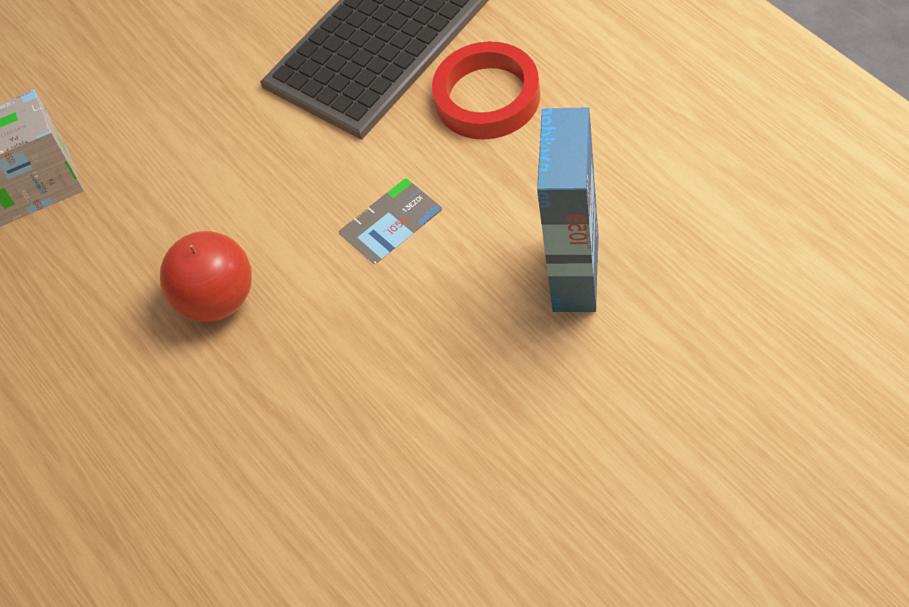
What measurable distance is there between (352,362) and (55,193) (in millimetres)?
360

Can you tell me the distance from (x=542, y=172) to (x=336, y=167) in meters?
0.32

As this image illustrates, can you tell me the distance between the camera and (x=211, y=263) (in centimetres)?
126.0

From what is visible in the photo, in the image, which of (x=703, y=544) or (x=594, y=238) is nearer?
(x=703, y=544)

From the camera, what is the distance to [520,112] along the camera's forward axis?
1.37 meters

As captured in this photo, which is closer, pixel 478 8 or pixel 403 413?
pixel 403 413

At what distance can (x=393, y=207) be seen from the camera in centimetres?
135.7

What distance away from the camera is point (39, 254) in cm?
138.1

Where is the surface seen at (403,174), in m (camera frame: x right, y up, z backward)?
(-0.048, 0.123, -1.378)

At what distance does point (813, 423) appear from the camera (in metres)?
1.19

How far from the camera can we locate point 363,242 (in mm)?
1340

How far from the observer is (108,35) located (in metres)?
1.53

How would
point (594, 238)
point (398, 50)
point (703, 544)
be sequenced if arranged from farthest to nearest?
point (398, 50) → point (594, 238) → point (703, 544)

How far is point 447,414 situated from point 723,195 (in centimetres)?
32.7

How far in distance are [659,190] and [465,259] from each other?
0.19 metres

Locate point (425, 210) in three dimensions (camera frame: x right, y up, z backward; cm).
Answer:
(-2.7, 8.7, -135.1)

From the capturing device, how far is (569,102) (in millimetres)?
1400

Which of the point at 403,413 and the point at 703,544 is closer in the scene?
the point at 703,544

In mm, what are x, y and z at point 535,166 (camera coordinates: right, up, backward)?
(76, 129, -1363)

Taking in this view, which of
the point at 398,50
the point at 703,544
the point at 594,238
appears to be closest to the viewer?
the point at 703,544

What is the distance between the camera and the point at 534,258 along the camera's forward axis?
130.8 centimetres

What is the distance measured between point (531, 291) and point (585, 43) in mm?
295

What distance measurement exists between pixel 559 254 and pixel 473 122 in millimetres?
228
